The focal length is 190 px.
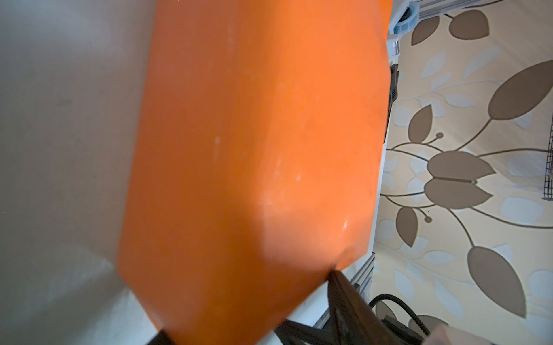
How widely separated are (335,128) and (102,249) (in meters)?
0.106

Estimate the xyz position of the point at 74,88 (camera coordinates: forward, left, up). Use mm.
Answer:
(69, 72, 28)

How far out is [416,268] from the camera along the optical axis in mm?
573

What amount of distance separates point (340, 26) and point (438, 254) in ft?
2.303

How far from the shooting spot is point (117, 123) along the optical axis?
0.080 m

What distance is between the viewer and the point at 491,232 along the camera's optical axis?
1.585 feet

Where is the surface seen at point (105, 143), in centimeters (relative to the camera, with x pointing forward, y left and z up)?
(7.8, 6.9, 1.1)

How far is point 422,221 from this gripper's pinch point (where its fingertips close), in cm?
64.8

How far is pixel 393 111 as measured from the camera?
63.2 cm

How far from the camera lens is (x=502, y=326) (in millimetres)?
463

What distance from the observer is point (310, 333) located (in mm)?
173

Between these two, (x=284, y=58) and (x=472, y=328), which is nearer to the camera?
(x=284, y=58)

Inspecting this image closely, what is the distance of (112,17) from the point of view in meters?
0.074

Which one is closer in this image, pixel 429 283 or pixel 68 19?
pixel 68 19

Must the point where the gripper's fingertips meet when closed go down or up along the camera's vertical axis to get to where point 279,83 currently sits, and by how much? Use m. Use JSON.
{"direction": "up", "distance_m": 0.071}

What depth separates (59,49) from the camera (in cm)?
6.5

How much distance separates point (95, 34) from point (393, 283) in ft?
2.583

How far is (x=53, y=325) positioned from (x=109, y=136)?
0.071 m

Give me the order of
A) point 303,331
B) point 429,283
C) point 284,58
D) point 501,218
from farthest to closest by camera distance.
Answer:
1. point 429,283
2. point 501,218
3. point 303,331
4. point 284,58

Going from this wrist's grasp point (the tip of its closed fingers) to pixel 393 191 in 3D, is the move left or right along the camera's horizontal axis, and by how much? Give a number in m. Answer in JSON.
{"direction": "right", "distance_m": 0.376}

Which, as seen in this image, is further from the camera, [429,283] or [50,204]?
[429,283]

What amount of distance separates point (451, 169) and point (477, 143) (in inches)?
3.23

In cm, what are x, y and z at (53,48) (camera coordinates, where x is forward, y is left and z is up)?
(6.4, 7.4, 3.9)

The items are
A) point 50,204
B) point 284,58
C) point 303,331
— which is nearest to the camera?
point 284,58

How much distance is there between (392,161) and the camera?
62.4 centimetres

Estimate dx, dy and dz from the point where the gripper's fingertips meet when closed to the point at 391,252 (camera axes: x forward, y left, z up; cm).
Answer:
(51.7, -36.9, -19.1)

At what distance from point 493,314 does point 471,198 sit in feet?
0.871
